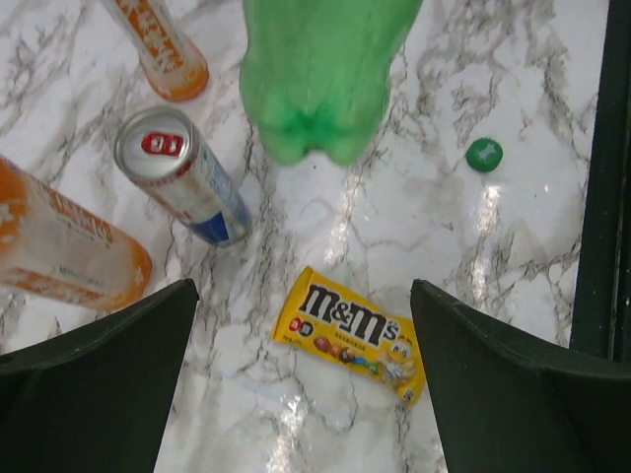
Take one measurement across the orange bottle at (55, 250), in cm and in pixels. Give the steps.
Actual size: about 6.7 cm
Endpoints: (30, 291), (82, 208)
Apparent size = sqrt((82 - 30)^2 + (291 - 208)^2) = 98 px
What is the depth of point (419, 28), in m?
0.406
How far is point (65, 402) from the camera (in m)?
0.072
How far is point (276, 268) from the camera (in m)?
0.339
